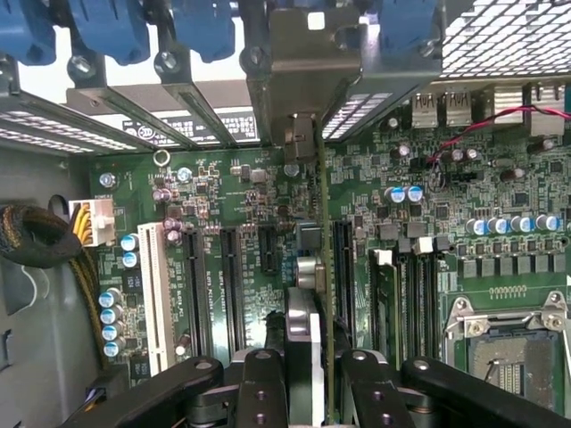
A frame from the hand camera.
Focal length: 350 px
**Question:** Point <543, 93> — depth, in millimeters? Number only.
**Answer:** 165

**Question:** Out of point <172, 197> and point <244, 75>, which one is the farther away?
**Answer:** point <172, 197>

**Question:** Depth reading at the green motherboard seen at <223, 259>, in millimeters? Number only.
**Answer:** 193

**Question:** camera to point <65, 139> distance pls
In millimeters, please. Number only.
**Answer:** 141

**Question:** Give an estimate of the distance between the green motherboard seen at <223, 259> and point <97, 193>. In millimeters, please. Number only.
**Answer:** 77

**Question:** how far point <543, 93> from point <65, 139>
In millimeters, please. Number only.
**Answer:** 215

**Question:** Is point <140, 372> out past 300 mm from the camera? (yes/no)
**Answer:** No.

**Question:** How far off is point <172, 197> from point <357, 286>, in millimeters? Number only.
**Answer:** 114

